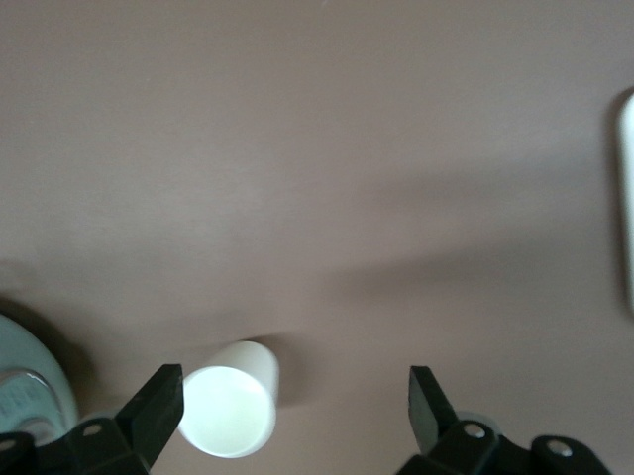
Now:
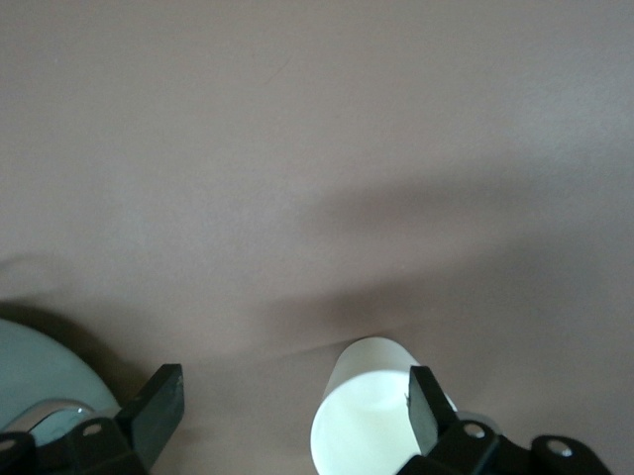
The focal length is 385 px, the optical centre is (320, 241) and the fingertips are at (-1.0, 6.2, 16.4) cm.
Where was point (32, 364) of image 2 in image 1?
[1, 343]
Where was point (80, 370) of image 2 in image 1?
[38, 349]
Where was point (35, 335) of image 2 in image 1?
[6, 322]
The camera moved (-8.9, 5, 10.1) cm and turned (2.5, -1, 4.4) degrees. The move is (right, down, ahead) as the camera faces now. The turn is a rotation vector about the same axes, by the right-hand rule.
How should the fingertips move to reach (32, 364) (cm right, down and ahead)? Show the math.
In image 1: (1, 343)
Lens distortion: small
Without the rotation = (1, 343) rotated by (-2.5, 1, -4.4) degrees = (17, 384)
Disparity in y = 384 - 364 = 20 px
Pixels from centre = 384 - 241 = 143 px
Depth = (focal length · move down - pixels from centre · move ahead) / disparity = (385 · 5 - 143 · 10.1) / 20 = (1925 - 1444.3) / 20 = 480.7 / 20 = 24.0 cm
Right of the camera ≈ -18.2 cm
Down from the camera ≈ 7.8 cm
From the fingertips = (right, down, depth) - fingertips = (-18.2, 7.8, 24.0) - (-1.0, 6.2, 16.4) = (-17.2, 1.6, 7.6) cm
Between the fingers? no
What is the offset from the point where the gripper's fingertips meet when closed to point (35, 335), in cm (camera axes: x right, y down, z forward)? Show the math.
In image 1: (6, 322)
Lens distortion: small
Without the rotation = (6, 322) rotated by (-2.5, 1, -4.4) degrees = (21, 362)
Disparity in y = 362 - 335 = 27 px
Pixels from centre = 362 - 241 = 121 px
Depth = (focal length · move down - pixels from centre · move ahead) / disparity = (385 · 5 - 121 · 10.1) / 27 = (1925 - 1222.1) / 27 = 702.9 / 27 = 26.0 cm
Right of the camera ≈ -19.5 cm
Down from the camera ≈ 6.4 cm
From the fingertips = (right, down, depth) - fingertips = (-19.5, 6.4, 26.0) - (-1.0, 6.2, 16.4) = (-18.5, 0.2, 9.6) cm
Between the fingers? no
